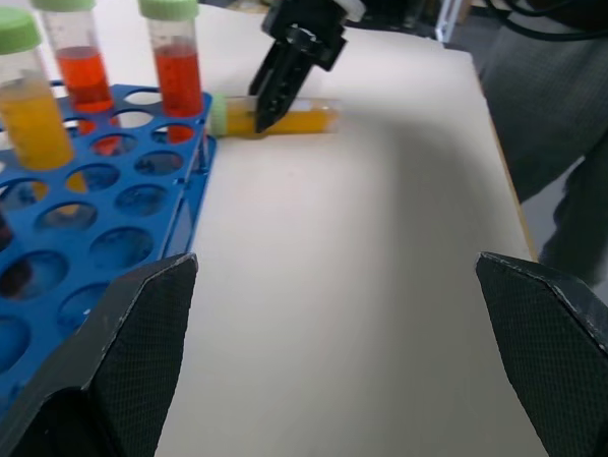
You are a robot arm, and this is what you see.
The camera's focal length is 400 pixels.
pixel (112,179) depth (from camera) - 0.231 metres.
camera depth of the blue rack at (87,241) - 0.183 metres.
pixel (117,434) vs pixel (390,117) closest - Pixel (117,434).
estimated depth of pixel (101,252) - 0.185 metres.
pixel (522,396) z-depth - 0.082 metres.
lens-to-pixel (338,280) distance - 0.233 metres.
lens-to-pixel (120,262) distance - 0.186 metres.
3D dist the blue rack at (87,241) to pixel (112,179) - 0.060 metres.
